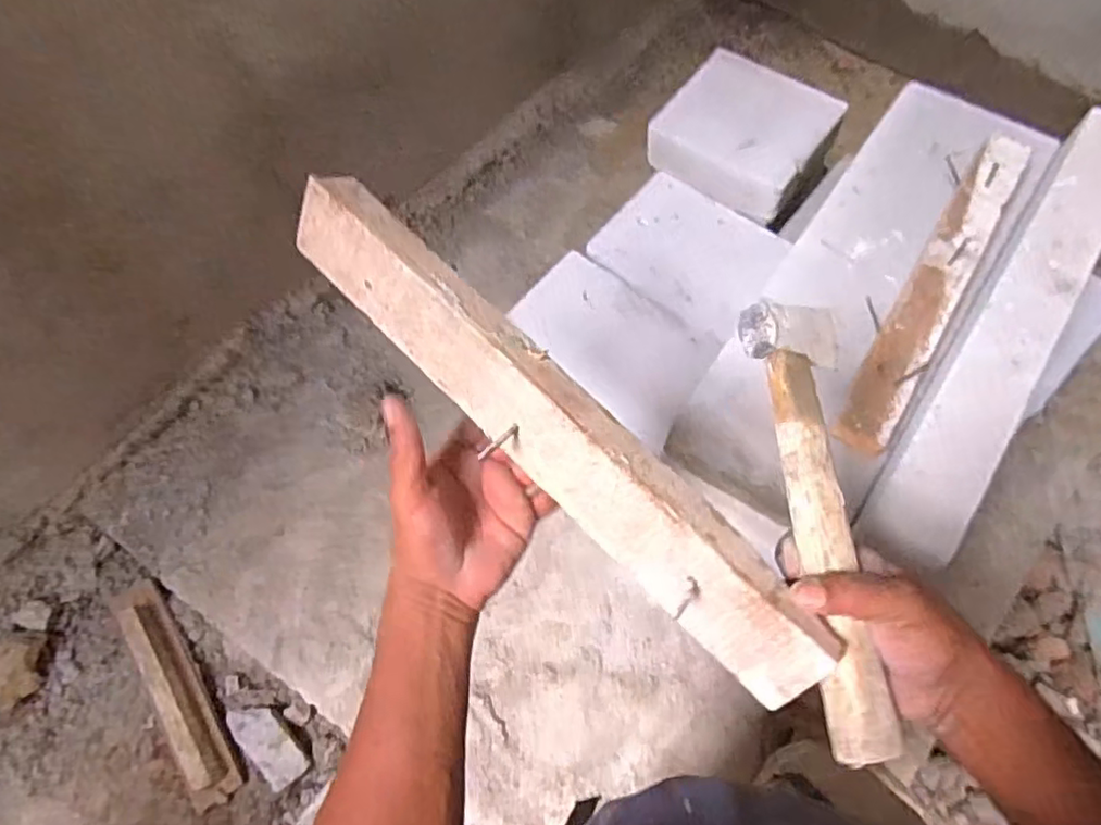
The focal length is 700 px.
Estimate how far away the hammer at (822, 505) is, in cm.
40.8
